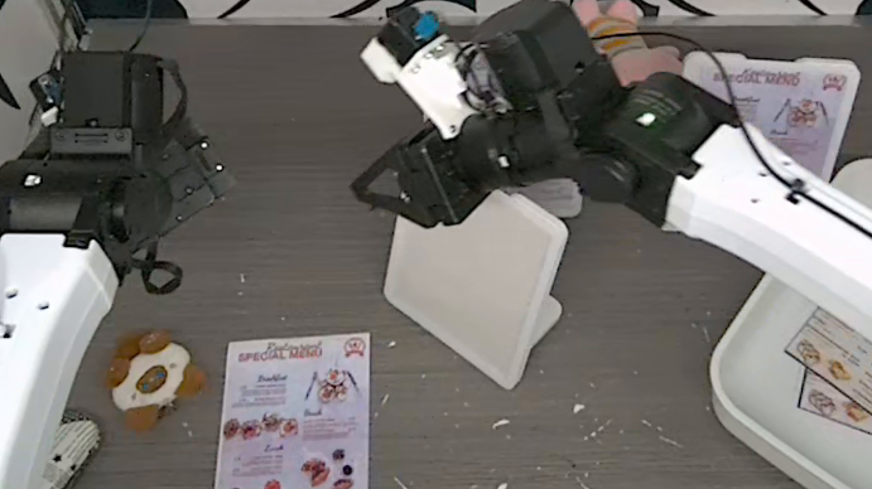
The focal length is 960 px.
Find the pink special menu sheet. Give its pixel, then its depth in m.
(290, 480), 0.868 m
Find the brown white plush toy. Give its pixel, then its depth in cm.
(150, 372), 89.8 cm
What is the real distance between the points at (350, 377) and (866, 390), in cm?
49.7
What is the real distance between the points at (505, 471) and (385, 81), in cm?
41.1
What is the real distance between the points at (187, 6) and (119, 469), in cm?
60.9
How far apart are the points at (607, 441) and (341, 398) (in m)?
0.255
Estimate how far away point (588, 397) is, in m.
0.920
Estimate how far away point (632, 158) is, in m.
0.553
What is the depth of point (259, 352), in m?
0.943
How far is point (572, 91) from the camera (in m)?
0.591
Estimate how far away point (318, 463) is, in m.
0.876
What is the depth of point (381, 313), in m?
0.968
